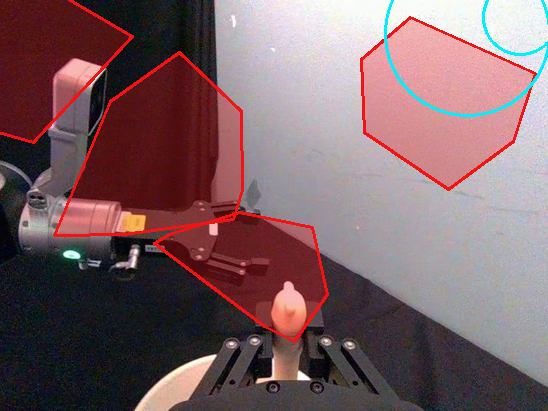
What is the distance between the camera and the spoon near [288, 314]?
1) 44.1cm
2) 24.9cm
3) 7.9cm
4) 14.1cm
4

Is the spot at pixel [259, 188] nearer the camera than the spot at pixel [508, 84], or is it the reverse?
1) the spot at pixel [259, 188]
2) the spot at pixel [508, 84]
2

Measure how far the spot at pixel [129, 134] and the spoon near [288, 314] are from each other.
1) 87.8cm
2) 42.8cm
1

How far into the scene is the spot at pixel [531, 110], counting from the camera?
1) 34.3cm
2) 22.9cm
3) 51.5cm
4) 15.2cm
1

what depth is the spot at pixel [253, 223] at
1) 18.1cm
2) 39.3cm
2

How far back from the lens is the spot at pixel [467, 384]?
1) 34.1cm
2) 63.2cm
1

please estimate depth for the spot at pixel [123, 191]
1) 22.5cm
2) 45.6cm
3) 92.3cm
3

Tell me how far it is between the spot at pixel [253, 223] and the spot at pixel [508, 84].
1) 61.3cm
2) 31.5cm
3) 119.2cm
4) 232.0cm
2

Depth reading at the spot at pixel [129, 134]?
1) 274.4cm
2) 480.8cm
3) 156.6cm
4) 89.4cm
4

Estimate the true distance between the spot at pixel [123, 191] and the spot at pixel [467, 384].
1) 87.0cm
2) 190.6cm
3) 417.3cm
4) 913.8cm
1

